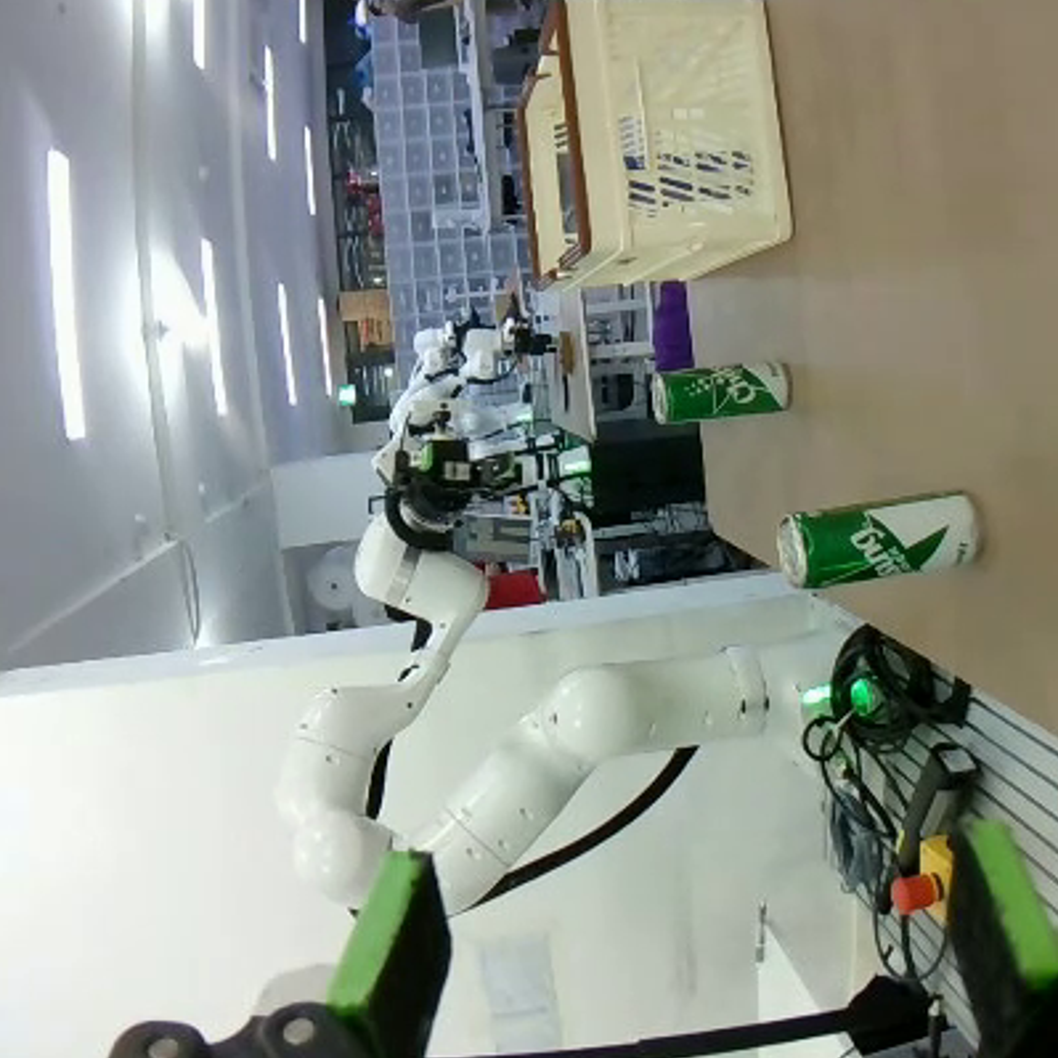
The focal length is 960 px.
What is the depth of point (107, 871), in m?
1.940
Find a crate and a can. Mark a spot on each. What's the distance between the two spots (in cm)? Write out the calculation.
Crate: pixel (656, 173), depth ≈ 83.5 cm
Can: pixel (916, 534), depth ≈ 61.8 cm
Gap across the image ≈ 37.4 cm
Depth gap = 83.5 - 61.8 = 21.7 cm
Straight-line distance = sqrt(gap across the image^2 + depth gap^2) = sqrt(37.4^2 + 21.7^2) = 43.2 cm
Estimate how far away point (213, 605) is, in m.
4.147
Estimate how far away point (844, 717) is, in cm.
106.4
